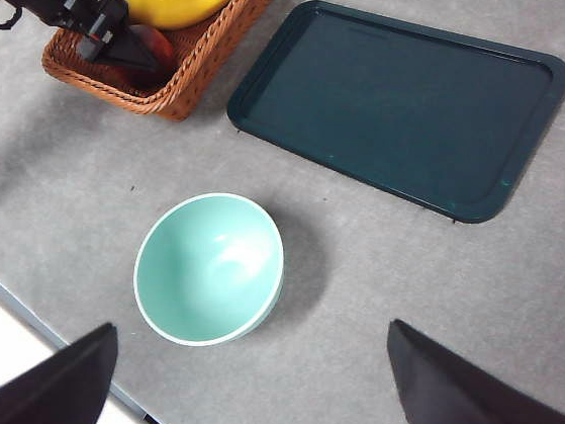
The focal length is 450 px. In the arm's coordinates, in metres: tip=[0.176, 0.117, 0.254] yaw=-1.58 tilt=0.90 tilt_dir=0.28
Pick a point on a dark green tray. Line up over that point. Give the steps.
Dark green tray: pixel (406, 106)
Where the gripper would land: (362, 417)
Gap right in the picture ≈ 0.065 m
Gap up in the picture ≈ 0.251 m
Picture right, in the arm's axes = (cos(yaw), sin(yaw)) = (cos(-1.58), sin(-1.58)) = (-0.009, -1.000)
Picture up, in the arm's axes = (-sin(yaw), cos(yaw)) = (1.000, -0.009)
Move = gap right × picture right + gap up × picture up = 0.065 × (-0.009, -1.000) + 0.251 × (1.000, -0.009) = (0.250, -0.067) m
Target = tip + move = (0.176, 0.117) + (0.250, -0.067) = (0.426, 0.050) m
Distance to move = √(0.250² + (-0.067)²) = 0.259 m
Lined up already (within 0.02 m)? 0.259 ≥ 0.02, so no
